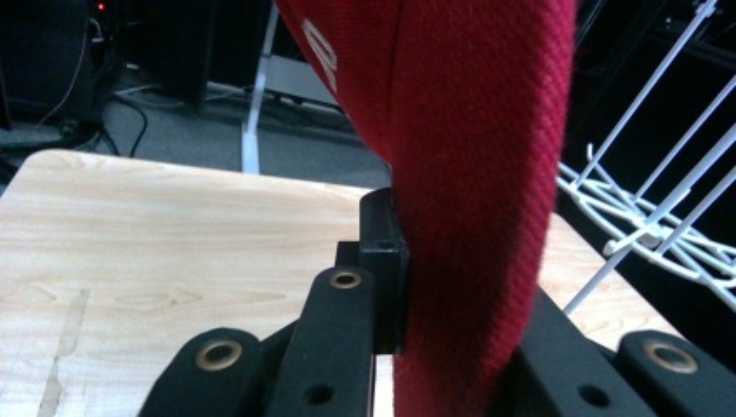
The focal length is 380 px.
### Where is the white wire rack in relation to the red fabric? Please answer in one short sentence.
The white wire rack is to the right of the red fabric.

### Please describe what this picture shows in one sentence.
A black robotic gripper holds a piece of red fabric above a light wood-grain table, with a white wire rack to the right and cables on the floor in the background.

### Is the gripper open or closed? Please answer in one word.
Closed

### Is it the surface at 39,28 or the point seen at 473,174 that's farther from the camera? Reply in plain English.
The surface at 39,28 lies farther out.

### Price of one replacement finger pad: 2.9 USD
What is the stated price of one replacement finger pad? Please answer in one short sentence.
The stated price is 2.9 USD.

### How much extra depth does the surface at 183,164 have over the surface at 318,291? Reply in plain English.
It's 1.34 metres deeper.

